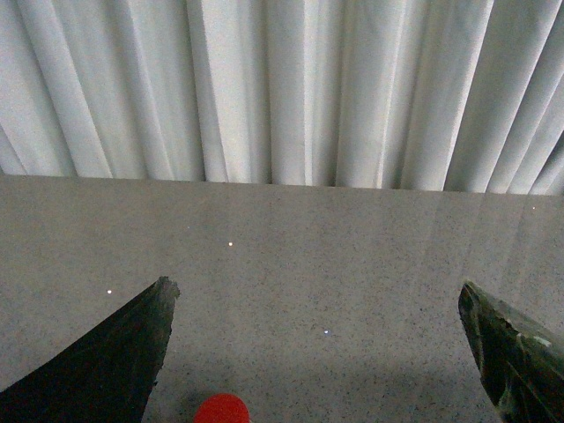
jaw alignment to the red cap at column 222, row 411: 5 cm to the left, 17 cm down
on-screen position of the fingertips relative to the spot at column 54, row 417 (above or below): above
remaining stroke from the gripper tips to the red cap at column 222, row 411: 6 cm
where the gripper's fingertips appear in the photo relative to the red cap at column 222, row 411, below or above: above
